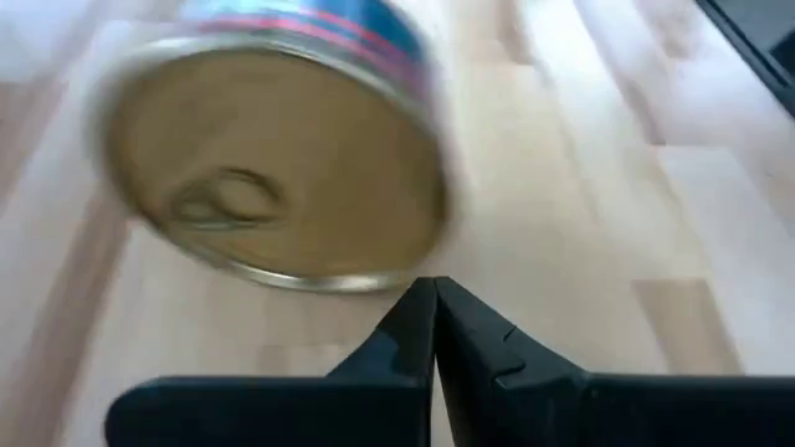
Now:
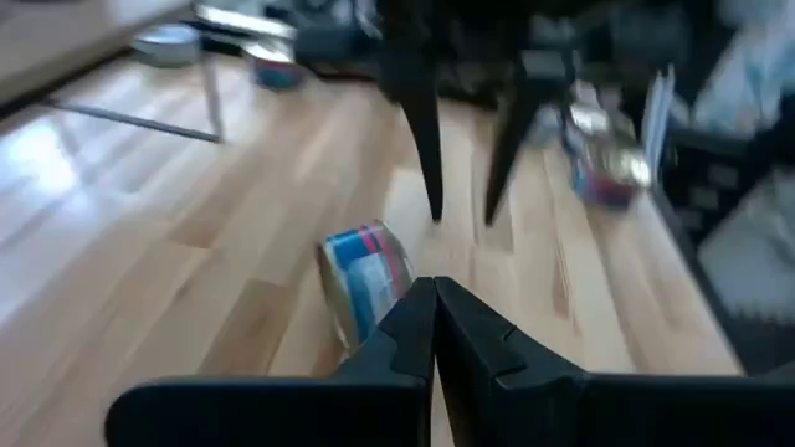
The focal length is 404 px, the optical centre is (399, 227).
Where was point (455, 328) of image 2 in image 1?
on the gripper
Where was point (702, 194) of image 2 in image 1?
out of view
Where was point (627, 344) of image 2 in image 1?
[621, 87]
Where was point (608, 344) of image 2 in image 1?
[593, 90]
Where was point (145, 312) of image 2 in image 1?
out of view
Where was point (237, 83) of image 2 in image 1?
out of view
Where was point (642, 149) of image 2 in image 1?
out of view
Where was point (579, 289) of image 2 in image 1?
[542, 28]
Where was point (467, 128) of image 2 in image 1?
out of view
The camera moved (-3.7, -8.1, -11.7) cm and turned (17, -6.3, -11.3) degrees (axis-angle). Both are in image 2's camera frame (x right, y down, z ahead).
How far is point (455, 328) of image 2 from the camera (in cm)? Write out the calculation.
Match in image 1: it moves with the camera, so can't triangulate
Depth by eye ≈ 7.8 cm
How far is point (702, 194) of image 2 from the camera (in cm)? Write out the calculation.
Match in image 1: out of view, so can't triangulate
Depth by eye ≈ 62.8 cm
